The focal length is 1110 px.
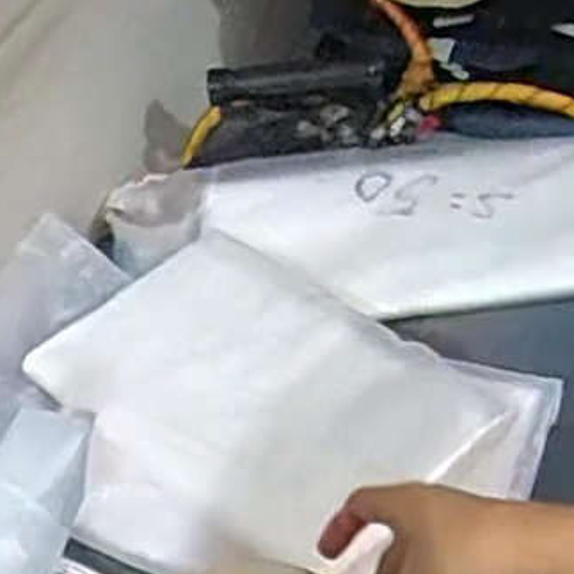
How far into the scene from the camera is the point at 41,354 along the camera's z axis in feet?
2.79

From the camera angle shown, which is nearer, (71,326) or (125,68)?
(71,326)

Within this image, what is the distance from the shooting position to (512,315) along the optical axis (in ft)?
2.82

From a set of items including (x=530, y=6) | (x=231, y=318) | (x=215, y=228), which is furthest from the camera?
(x=530, y=6)

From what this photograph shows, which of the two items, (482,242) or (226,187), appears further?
(226,187)

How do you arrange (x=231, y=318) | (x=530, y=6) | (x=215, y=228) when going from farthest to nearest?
(x=530, y=6)
(x=215, y=228)
(x=231, y=318)

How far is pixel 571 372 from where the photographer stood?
84.4 centimetres

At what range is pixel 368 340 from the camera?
78.4 centimetres

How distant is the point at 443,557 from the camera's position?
0.51 metres

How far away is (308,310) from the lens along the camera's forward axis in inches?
31.89

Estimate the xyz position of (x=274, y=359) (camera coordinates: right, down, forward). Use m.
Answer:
(-0.009, 0.051, 0.790)

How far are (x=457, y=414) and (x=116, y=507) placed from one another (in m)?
0.23

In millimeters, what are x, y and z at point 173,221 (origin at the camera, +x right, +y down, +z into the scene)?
(-98, -57, 959)

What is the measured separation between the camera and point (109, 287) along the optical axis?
2.966ft

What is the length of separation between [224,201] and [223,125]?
0.277ft

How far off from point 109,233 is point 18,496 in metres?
0.71

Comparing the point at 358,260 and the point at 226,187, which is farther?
the point at 226,187

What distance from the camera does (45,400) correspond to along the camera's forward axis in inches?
32.79

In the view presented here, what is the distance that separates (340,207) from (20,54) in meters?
0.29

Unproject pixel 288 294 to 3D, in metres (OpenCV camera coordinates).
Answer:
(0.001, 0.005, 0.835)

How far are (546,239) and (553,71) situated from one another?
29.4 centimetres

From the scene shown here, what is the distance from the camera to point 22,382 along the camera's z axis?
837 millimetres

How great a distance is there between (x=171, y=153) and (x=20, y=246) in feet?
0.74
